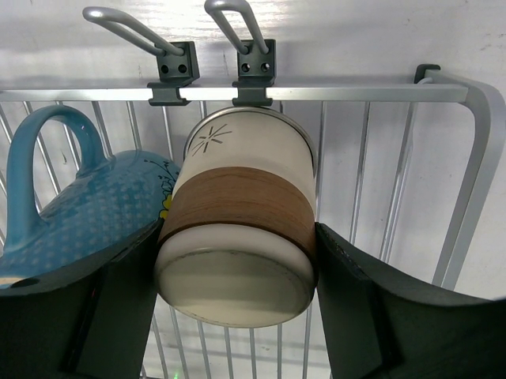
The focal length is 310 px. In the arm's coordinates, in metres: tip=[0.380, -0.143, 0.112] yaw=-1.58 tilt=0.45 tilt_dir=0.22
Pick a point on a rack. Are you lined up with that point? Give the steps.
Rack: pixel (475, 163)
Going straight down, the gripper lands at: (239, 228)
Offset right in the image ≈ 0.099 m
Offset up in the image ≈ 0.037 m
Image right, in the arm's axes = (cos(yaw), sin(yaw)) = (cos(-1.58), sin(-1.58)) = (-0.009, -1.000)
Image up, in the arm's axes = (-sin(yaw), cos(yaw)) = (1.000, -0.009)
Move = offset right × image right + offset up × image up = 0.099 × (-0.009, -1.000) + 0.037 × (1.000, -0.009) = (0.036, -0.099) m
Goal = tip + move = (0.380, -0.143) + (0.036, -0.099) = (0.416, -0.242) m
Distance to move = √(0.036² + (-0.099)²) = 0.105 m
Lined up (within 0.02 m)? 0.105 ≥ 0.02, so no
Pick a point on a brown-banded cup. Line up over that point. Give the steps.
Brown-banded cup: pixel (236, 229)
Going straight down, the gripper lands at: (239, 228)
Offset right in the image ≈ 0.006 m
Offset up in the image ≈ 0.024 m
Image right, in the arm's axes = (cos(yaw), sin(yaw)) = (cos(-1.58), sin(-1.58)) = (-0.009, -1.000)
Image up, in the arm's axes = (-sin(yaw), cos(yaw)) = (1.000, -0.009)
Move = offset right × image right + offset up × image up = 0.006 × (-0.009, -1.000) + 0.024 × (1.000, -0.009) = (0.024, -0.006) m
Goal = tip + move = (0.380, -0.143) + (0.024, -0.006) = (0.404, -0.149) m
Distance to move = √(0.024² + (-0.006)²) = 0.025 m
Lined up to begin with (within 0.02 m)? 0.025 ≥ 0.02, so no
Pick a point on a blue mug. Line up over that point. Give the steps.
Blue mug: pixel (87, 213)
Going straight down, the gripper lands at: (239, 228)
Offset right in the image ≈ -0.071 m
Offset up in the image ≈ 0.008 m
Image right, in the arm's axes = (cos(yaw), sin(yaw)) = (cos(-1.58), sin(-1.58)) = (-0.009, -1.000)
Image up, in the arm's axes = (-sin(yaw), cos(yaw)) = (1.000, -0.009)
Move = offset right × image right + offset up × image up = -0.071 × (-0.009, -1.000) + 0.008 × (1.000, -0.009) = (0.009, 0.071) m
Goal = tip + move = (0.380, -0.143) + (0.009, 0.071) = (0.389, -0.072) m
Distance to move = √(0.009² + 0.071²) = 0.072 m
Lined up to begin with (within 0.02 m)? 0.072 ≥ 0.02, so no
